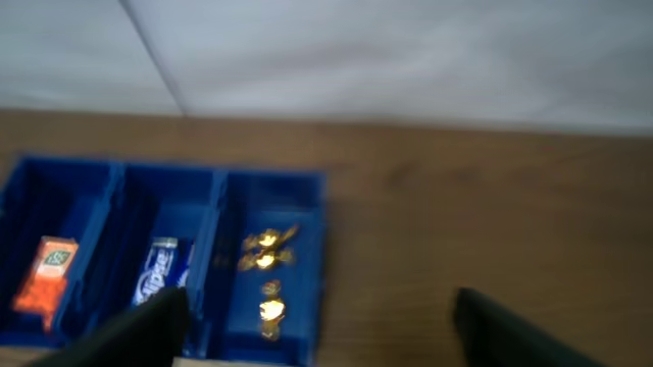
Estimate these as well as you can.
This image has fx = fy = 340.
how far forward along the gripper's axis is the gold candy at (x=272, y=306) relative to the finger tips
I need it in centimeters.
I'd say 16 centimeters.

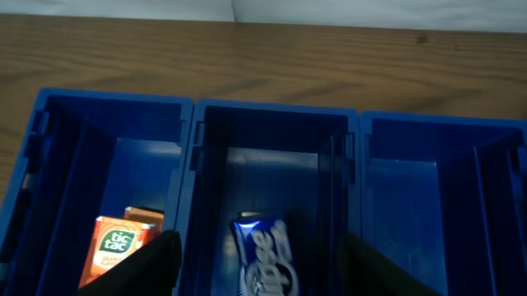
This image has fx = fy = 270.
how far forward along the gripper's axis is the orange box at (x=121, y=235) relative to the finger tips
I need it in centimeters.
I'd say 5 centimeters.

